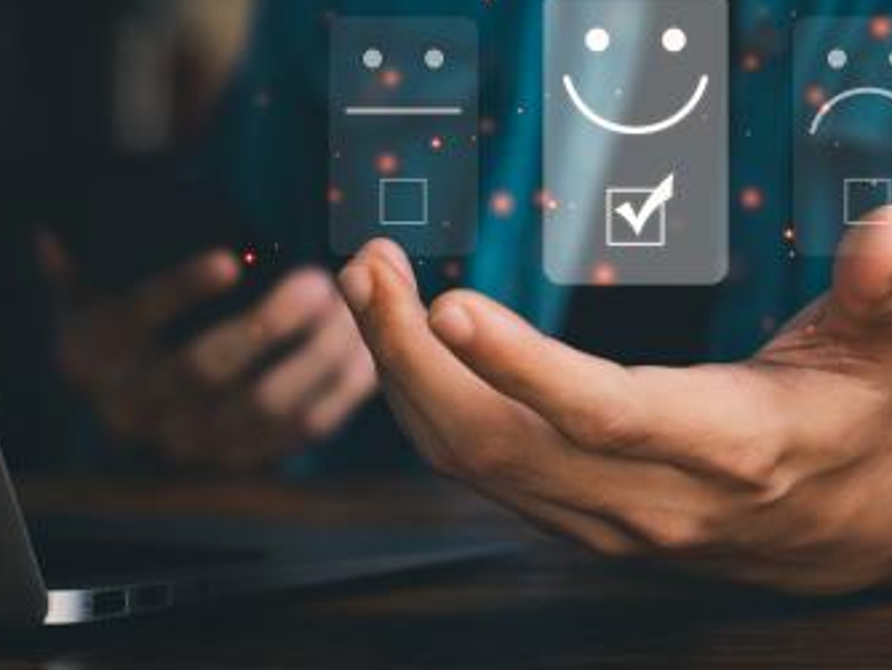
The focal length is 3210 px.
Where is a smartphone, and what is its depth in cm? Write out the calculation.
Pixel: (158, 236)
Opposite edges: (52, 188), (273, 284)
Size in pixels = √((273 - 52)² + (284 - 188)²) = 241 px
True size ≈ 8.2 cm
Distance = focal length × true size / size in pixels = 3210 × 8.2 / 241 = 109.2 cm
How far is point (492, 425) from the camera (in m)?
0.640
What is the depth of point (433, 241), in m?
0.677
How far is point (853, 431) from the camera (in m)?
0.664
